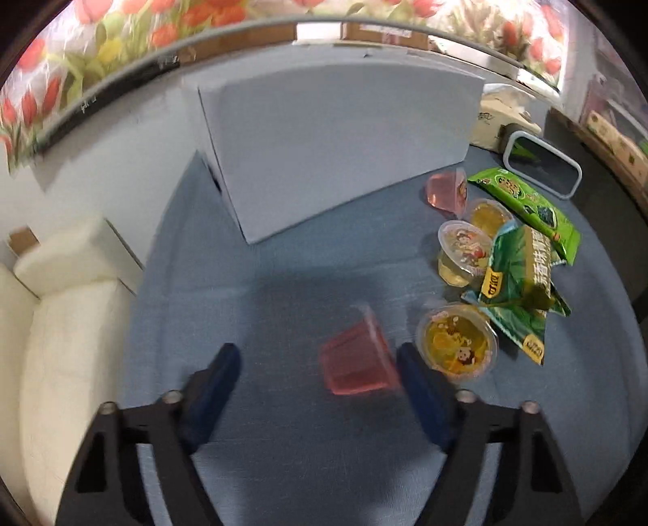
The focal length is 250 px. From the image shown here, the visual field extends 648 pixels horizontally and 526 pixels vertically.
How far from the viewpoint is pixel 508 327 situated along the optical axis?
0.109 meters

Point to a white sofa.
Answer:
(60,323)

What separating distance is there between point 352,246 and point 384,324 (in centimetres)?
6.3

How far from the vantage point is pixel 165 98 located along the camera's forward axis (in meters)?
0.301

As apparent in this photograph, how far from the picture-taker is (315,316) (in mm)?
149

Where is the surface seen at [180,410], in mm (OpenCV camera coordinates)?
(-48, 45, 67)

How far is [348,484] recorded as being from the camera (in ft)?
0.308

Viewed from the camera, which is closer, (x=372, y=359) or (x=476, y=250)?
(x=372, y=359)

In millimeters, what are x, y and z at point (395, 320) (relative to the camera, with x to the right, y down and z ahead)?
(46, 25, 145)

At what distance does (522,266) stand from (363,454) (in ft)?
0.423

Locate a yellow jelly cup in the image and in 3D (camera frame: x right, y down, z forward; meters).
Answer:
[457, 347], at (0.071, 0.035, 0.111)

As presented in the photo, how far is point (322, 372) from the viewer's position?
0.130 metres

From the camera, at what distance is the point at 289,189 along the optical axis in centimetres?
16.3

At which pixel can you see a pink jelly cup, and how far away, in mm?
[357,359], 107 mm

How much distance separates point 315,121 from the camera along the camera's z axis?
0.131 m

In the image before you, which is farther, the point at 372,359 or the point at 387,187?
the point at 387,187

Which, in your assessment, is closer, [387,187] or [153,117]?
[387,187]

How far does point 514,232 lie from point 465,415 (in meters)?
0.115

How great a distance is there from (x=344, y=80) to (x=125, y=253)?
73.9 centimetres

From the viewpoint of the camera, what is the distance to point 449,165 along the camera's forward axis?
9.75 inches
